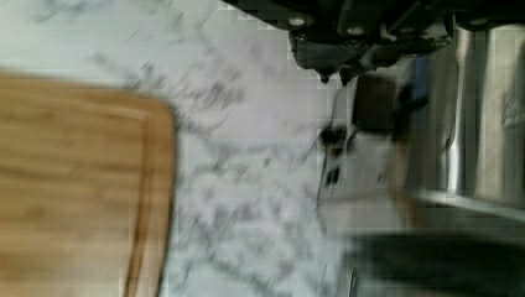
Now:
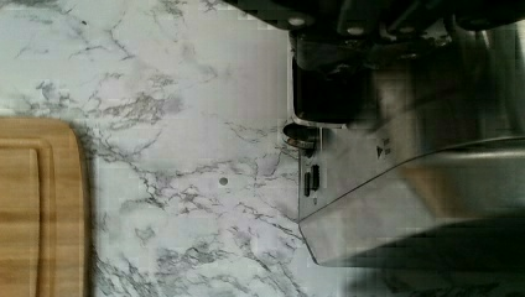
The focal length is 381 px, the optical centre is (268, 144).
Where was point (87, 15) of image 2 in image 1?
[182, 10]
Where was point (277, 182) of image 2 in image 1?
[306, 167]
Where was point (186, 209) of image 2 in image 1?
[238, 179]
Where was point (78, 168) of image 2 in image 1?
[170, 140]
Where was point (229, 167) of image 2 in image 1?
[273, 151]
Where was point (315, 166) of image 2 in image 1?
[338, 168]
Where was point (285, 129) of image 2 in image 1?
[321, 136]
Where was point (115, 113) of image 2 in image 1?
[197, 96]
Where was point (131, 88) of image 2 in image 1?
[210, 77]
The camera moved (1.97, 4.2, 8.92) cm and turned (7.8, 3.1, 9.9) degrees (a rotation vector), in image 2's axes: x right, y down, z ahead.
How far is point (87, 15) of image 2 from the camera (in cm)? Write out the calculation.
Match in image 1: (182, 10)
Lens distortion: small
Corrected for the turn = (182, 10) rotated by (-7.8, -3.1, -9.9) degrees = (146, 82)
Parallax in y = 82 − 15 = 67 px
Pixels from centre = 82 − 144 = -62 px
Depth = (focal length × move down − pixels from centre × move ahead) / parallax = (381 × 4.2 − (-62) × 8.92) / 67 = (1600.2 − (-553.04)) / 67 = 2153.24 / 67 = 32.1 cm
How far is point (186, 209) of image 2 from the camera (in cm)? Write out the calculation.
Match in image 1: (238, 179)
Lens distortion: small
Corrected for the turn = (238, 179) rotated by (-7.8, -3.1, -9.9) degrees = (228, 239)
Parallax in x = 228 − 186 = 42 px
Pixels from centre = 228 − 268 = -40 px
Depth = (focal length × move right − pixels from centre × move ahead) / parallax = (381 × 1.97 − (-40) × 8.92) / 42 = (750.57 − (-356.8)) / 42 = 1107.37 / 42 = 26.4 cm
